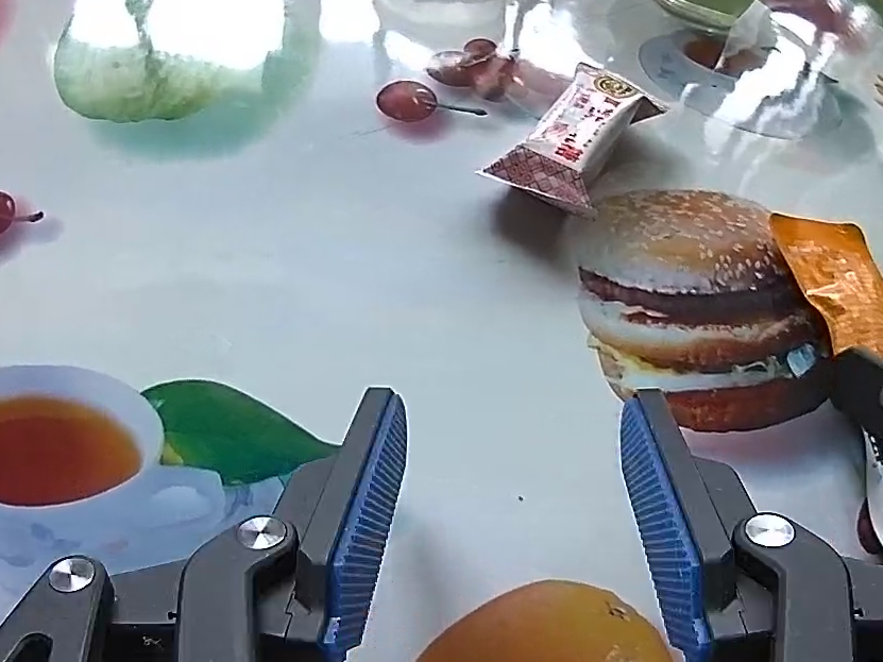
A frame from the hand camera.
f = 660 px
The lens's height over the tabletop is 14 cm.
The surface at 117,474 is 0 cm above the tabletop.
